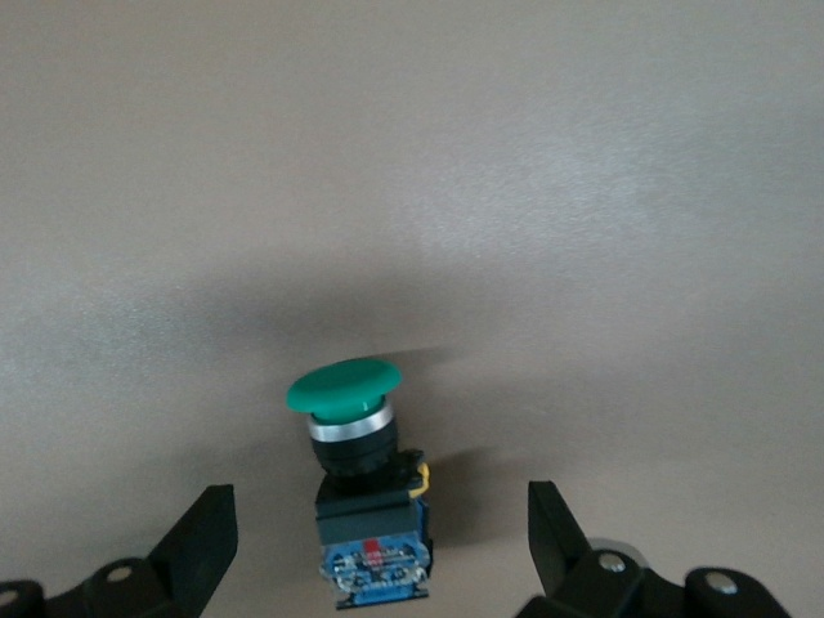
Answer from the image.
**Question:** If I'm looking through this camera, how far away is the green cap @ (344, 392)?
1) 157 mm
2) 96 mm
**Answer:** 1)

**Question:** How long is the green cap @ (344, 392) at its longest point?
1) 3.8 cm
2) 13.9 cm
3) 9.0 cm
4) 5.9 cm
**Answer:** 1)

